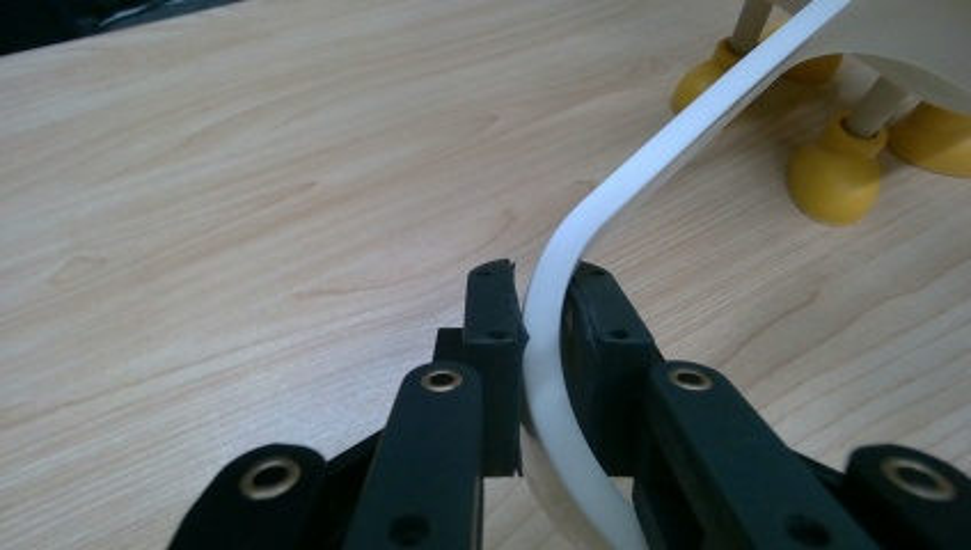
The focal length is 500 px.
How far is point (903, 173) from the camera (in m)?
0.240
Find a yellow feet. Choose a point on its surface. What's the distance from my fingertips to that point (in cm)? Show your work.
Where the fingertips would meet: pixel (529, 309), depth ≈ 11.4 cm
Yellow feet: pixel (834, 168), depth ≈ 21.5 cm
Ahead = object depth − fingertip depth = 21.5 − 11.4 = 10.1 cm
Right of the fingertips ≈ 14.2 cm
Down from the fingertips ≈ -5.5 cm
Total distance = √(ahead² + right² + down²) = √(10.1² + 14.2² + (-5.5)²) = 18.3 cm
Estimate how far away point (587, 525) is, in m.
0.076
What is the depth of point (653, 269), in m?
0.209
